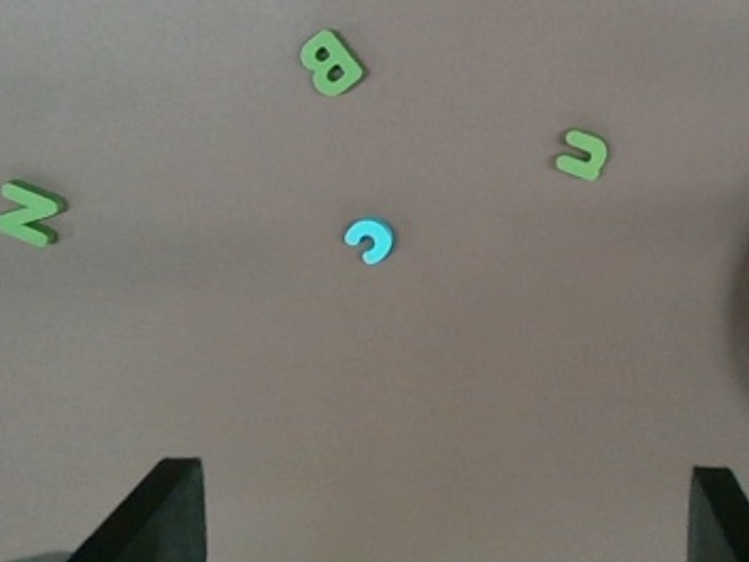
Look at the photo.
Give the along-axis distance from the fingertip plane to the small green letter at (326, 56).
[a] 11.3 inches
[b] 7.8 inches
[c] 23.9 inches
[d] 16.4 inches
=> a
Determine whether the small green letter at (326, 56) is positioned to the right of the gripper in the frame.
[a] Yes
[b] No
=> b
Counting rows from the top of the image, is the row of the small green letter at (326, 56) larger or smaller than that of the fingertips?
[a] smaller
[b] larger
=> a
